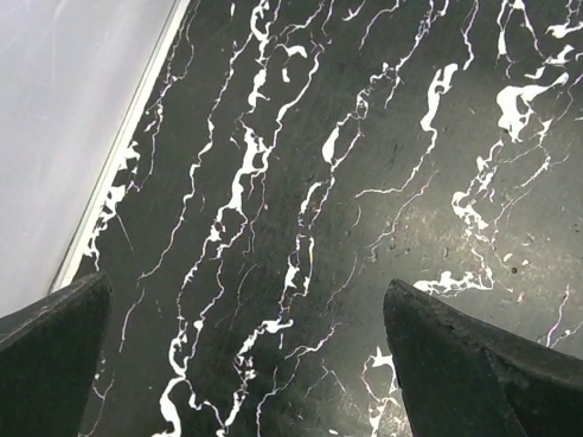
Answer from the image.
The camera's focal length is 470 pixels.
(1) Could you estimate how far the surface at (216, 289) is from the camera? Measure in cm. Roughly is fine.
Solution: 35 cm.
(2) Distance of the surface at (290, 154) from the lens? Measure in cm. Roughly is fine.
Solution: 35 cm.
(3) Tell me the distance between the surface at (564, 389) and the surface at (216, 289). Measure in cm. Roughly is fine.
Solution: 30 cm.
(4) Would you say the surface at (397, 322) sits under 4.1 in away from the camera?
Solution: No.
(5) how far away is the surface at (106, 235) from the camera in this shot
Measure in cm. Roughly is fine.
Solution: 36 cm.
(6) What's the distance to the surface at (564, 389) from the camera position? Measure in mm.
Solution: 67 mm.
